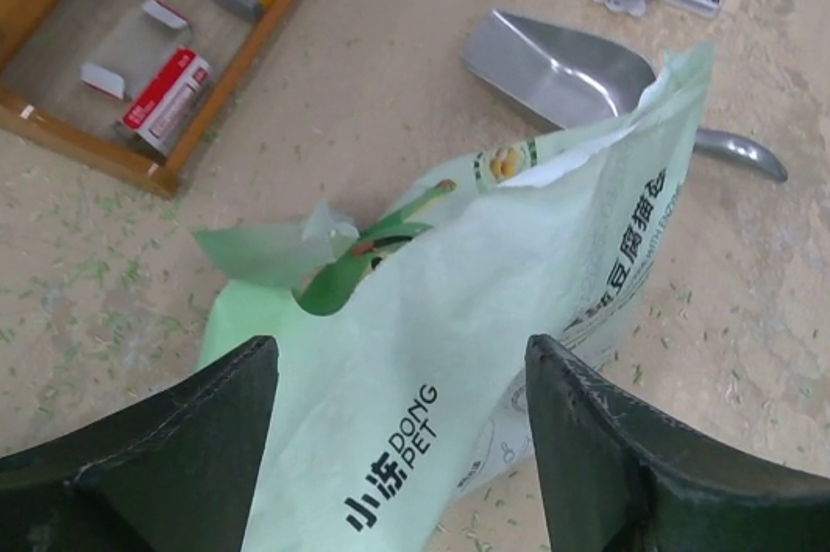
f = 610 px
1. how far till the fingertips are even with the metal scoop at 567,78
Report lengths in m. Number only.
0.32
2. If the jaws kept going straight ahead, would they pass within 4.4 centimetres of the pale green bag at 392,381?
No
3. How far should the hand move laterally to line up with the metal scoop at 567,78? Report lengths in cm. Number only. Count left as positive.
-11
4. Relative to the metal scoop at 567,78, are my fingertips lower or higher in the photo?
Lower
